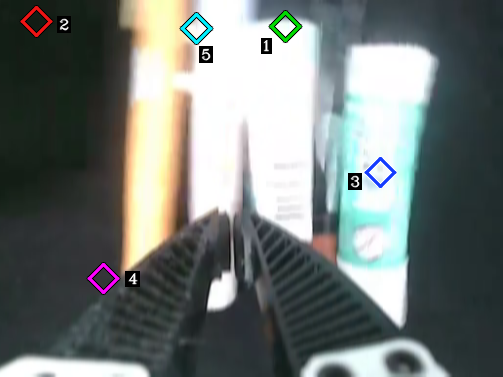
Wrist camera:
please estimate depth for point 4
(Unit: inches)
It's about 5.4 inches away.
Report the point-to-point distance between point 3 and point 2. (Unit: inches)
About 4.0 inches apart.
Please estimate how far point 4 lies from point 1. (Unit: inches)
Approximately 3.6 inches.
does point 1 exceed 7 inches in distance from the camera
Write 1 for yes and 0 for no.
0
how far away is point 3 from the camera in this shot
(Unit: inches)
Approximately 4.5 inches.
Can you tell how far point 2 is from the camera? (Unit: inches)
Roughly 4.7 inches.
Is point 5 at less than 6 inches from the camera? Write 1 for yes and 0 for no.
1
